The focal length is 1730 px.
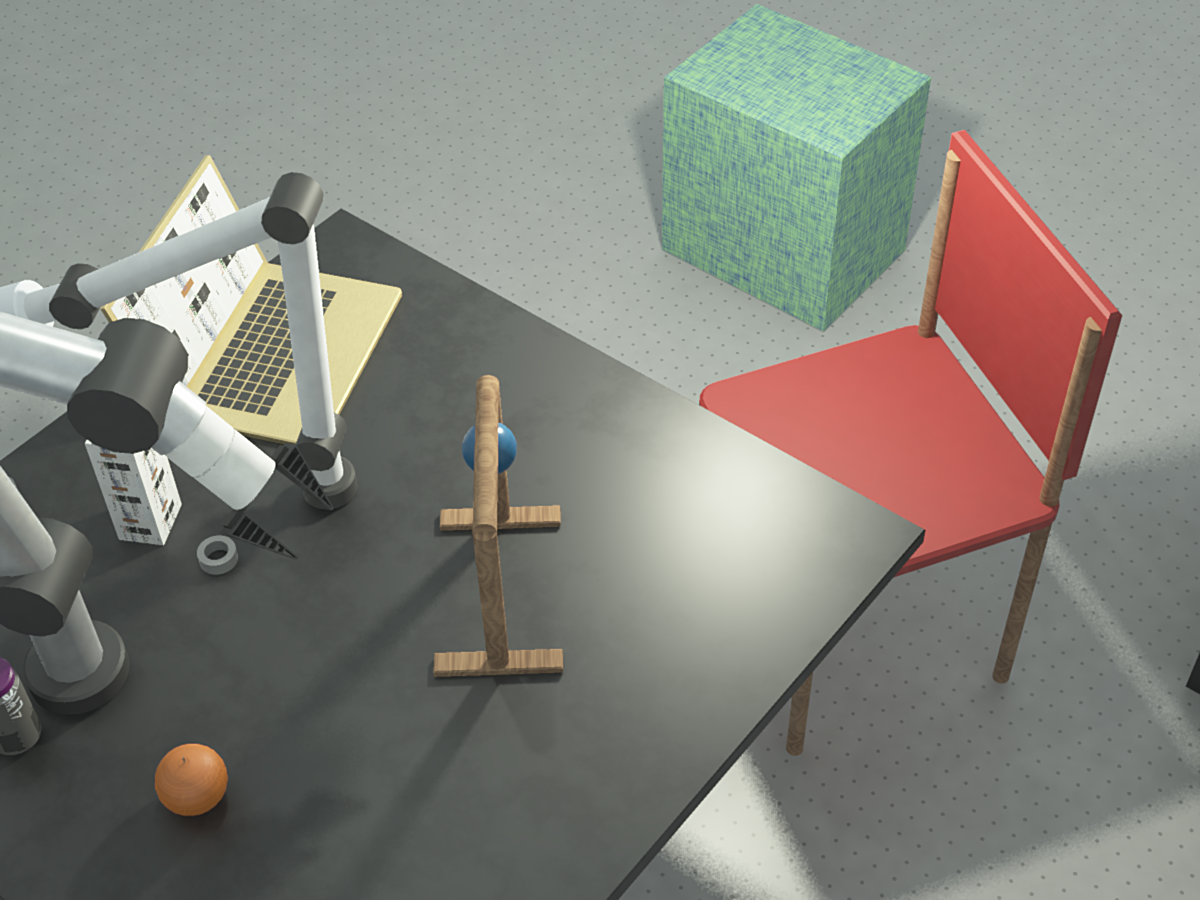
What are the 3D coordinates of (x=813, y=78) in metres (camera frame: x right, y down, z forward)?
(0.405, -0.704, 3.281)

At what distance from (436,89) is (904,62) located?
1094 mm

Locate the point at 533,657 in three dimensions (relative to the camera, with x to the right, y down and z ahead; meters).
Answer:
(-0.083, 0.258, 2.149)

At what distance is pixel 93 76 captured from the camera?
4069 millimetres

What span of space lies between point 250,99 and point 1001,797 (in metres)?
2.346

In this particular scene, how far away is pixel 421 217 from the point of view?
3710 millimetres

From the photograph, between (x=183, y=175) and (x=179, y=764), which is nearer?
(x=179, y=764)

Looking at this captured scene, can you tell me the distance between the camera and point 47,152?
3.881 metres

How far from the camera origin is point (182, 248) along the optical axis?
2039 mm

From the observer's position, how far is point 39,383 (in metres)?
1.716

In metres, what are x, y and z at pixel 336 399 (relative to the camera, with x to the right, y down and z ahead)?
(-0.373, -0.071, 2.451)

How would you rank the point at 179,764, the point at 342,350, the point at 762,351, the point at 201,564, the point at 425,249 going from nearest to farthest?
the point at 179,764 < the point at 201,564 < the point at 342,350 < the point at 762,351 < the point at 425,249

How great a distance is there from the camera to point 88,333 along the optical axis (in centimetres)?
348.9

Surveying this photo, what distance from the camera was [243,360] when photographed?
8.222 ft

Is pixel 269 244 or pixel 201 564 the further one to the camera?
pixel 269 244

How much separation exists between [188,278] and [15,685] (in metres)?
0.693

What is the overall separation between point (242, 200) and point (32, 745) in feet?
6.242

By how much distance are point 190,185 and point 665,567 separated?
88.1 centimetres

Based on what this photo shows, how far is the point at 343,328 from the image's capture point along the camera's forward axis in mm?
2547

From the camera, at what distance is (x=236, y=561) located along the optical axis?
7.452 ft

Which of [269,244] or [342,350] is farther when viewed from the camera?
[269,244]

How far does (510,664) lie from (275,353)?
65.8 centimetres

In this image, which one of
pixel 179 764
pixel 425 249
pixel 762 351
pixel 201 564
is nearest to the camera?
pixel 179 764
